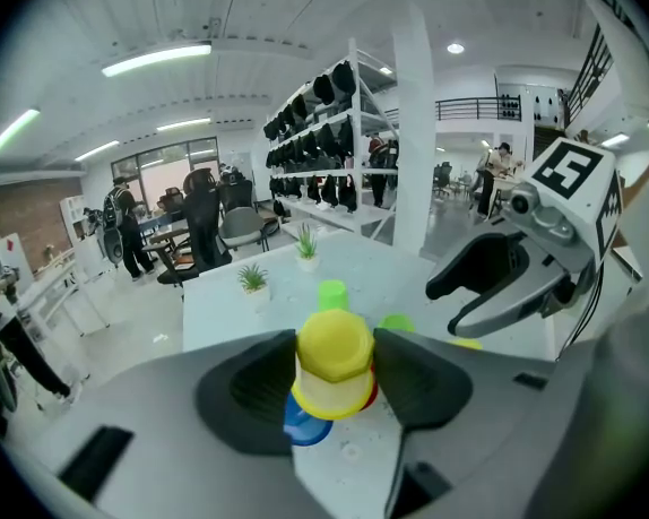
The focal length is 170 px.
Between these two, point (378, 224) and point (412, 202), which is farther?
point (378, 224)

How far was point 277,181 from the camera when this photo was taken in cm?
227.8

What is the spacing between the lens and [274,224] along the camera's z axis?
3.195 m

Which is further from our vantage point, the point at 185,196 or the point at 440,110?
the point at 440,110

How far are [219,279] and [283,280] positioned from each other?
199 millimetres

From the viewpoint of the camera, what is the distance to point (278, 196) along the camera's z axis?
100.63 inches

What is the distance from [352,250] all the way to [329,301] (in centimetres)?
32.6

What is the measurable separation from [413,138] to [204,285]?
155.6cm

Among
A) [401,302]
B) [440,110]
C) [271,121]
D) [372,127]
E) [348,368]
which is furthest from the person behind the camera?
[440,110]

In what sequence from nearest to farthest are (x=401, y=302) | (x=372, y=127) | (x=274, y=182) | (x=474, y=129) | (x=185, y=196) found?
(x=401, y=302), (x=185, y=196), (x=372, y=127), (x=274, y=182), (x=474, y=129)

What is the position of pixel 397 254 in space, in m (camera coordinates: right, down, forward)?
(0.236, -0.013, 0.524)

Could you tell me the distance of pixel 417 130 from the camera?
0.982 meters

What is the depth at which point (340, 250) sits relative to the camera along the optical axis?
1.889 ft

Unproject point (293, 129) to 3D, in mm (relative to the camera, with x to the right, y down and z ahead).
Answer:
(-422, -1674, 1841)

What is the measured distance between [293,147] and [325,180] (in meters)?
0.648

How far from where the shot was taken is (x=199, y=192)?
0.946 m

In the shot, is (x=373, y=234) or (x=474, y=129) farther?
(x=474, y=129)

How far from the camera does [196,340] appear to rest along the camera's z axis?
279 mm

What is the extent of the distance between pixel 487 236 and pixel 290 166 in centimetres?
232.9

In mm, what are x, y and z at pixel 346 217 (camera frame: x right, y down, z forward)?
(192, -366, 1448)

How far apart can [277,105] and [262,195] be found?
8.419 feet

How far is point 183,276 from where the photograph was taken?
1.092m

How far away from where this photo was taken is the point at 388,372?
0.262ft
